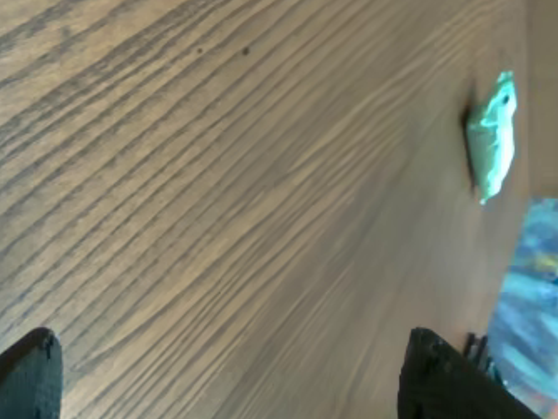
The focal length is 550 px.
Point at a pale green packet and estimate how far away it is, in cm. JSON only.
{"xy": [490, 126], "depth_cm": 52.7}
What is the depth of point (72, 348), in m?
0.178
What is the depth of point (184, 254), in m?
0.220
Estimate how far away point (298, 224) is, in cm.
29.3
